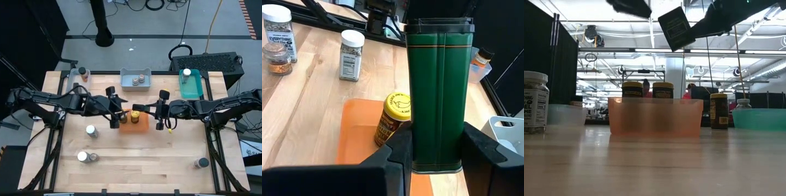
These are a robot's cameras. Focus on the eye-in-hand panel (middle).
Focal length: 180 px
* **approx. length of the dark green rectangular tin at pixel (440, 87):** 81 mm
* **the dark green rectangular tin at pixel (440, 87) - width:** 27 mm
